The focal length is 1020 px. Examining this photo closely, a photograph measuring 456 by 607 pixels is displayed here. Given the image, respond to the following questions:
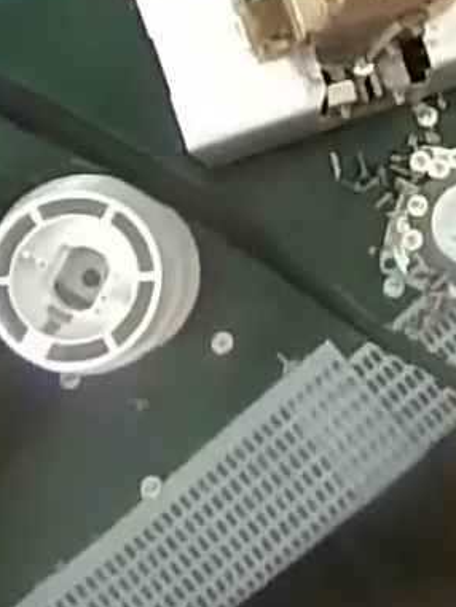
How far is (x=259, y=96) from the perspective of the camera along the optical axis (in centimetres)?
32.0

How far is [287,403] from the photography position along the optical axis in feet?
1.312

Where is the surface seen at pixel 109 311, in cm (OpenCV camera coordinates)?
(-3.6, 0.2, 32.4)

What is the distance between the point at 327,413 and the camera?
398 millimetres

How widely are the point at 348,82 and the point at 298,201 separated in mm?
80

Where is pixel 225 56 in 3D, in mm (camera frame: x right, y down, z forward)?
(-1, -78, 319)

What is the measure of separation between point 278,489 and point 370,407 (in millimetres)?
46

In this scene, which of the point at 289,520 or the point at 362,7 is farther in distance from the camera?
the point at 289,520

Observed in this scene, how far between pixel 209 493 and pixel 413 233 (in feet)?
0.408

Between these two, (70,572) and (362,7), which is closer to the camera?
(362,7)

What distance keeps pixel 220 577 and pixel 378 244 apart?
0.136m

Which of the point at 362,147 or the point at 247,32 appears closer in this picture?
the point at 247,32

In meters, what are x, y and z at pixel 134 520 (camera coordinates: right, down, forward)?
(-0.034, 0.079, 0.404)

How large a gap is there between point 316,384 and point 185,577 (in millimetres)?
84

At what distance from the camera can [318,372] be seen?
39.8 centimetres

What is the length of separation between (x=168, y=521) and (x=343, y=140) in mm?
158

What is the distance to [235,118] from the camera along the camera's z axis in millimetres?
321

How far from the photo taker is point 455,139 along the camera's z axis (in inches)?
15.42

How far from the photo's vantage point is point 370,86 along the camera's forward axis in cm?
32.4

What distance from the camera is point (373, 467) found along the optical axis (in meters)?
0.396

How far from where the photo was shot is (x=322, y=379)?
0.398 meters
